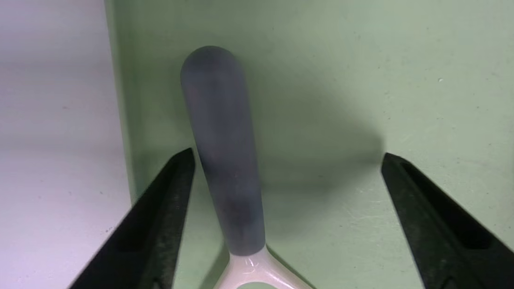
To grasp the peeler handle at (x=213, y=80), the gripper must open about 2 cm.
The length of the peeler handle at (x=213, y=80) is about 9 cm.
Looking through the camera, the peeler handle at (x=213, y=80) is about 11 cm away.
